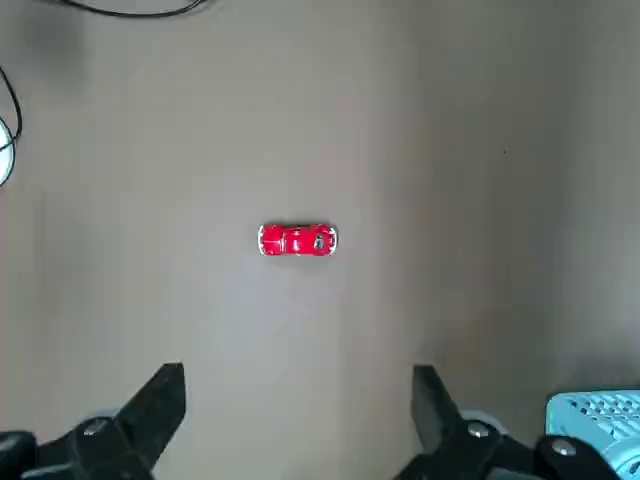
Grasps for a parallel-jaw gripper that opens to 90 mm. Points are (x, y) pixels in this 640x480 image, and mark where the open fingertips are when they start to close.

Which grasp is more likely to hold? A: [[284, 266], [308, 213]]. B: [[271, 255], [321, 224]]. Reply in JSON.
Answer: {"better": "A", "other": "slips"}

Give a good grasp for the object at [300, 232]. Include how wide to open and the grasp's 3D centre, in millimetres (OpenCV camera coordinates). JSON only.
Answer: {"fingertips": [[297, 220], [298, 258]], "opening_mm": 59, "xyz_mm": [-37, -9, 593]}

